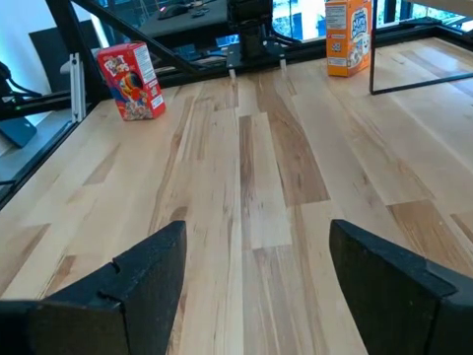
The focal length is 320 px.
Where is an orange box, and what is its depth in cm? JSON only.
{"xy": [358, 28], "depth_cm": 52.5}
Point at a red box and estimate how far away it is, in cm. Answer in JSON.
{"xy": [125, 65], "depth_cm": 52.7}
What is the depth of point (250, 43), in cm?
66.3
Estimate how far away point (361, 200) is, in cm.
30.1
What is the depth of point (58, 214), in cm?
38.0
